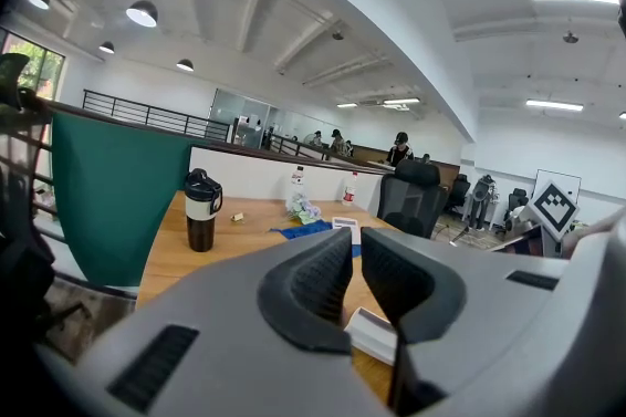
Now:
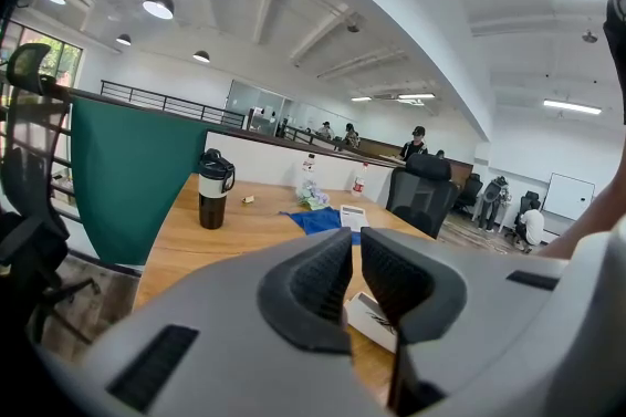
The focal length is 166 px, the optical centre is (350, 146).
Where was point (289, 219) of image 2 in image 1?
[280, 236]
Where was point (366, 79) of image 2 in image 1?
[351, 85]
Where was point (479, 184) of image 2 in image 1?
[467, 184]
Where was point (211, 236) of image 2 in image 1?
[202, 259]
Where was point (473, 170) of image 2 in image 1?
[460, 171]
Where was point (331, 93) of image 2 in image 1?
[316, 100]
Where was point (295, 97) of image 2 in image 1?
[281, 105]
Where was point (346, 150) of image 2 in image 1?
[334, 158]
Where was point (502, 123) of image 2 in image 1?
[487, 124]
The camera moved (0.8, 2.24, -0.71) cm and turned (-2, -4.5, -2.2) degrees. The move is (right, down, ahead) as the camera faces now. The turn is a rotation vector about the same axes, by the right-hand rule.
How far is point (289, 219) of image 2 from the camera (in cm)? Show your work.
In image 1: (280, 236)
Lens distortion: too large to triangulate
Estimated depth ≈ 55.4 cm
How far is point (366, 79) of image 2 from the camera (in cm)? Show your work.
In image 1: (351, 85)
Lens distortion: small
With the camera's turn undone = (351, 85) rotated by (2, 4.5, 2.2) degrees = (367, 78)
Disparity in x = 367 − 366 = 1 px, too small to triangulate
Estimated depth ≈ 504.2 cm
